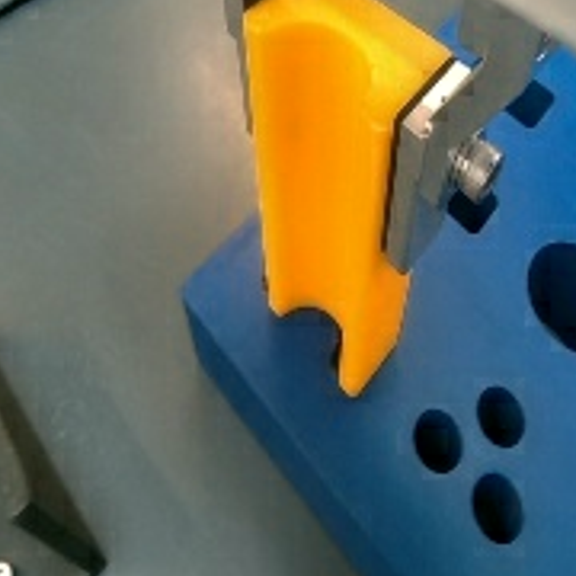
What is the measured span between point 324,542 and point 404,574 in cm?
5.7

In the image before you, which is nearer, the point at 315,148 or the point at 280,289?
the point at 315,148

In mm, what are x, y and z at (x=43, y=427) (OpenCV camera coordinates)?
(-113, 48, 236)

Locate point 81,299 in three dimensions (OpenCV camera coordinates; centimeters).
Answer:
(-10.7, 0.4, 26.4)

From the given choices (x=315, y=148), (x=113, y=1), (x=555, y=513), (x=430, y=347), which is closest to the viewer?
(x=315, y=148)

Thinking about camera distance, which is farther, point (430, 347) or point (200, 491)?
point (200, 491)

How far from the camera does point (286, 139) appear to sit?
5.64 inches

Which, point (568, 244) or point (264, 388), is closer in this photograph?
point (264, 388)

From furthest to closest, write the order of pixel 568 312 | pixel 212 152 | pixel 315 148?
pixel 212 152, pixel 568 312, pixel 315 148

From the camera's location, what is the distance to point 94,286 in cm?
26.7

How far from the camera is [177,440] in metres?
0.233

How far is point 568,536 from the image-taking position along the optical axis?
16.7cm

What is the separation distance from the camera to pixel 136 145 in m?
0.307

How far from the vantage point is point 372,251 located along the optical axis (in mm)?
134

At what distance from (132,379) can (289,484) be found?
0.280 ft

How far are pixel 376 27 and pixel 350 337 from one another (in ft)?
0.242

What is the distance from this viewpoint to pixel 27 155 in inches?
12.00

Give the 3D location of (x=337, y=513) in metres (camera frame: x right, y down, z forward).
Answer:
(0.018, 0.063, 0.185)

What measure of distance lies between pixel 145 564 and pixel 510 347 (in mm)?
165

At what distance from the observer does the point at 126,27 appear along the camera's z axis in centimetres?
35.3

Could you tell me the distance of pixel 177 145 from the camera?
307mm

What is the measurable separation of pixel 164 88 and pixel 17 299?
135mm

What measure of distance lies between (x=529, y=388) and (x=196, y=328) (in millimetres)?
135
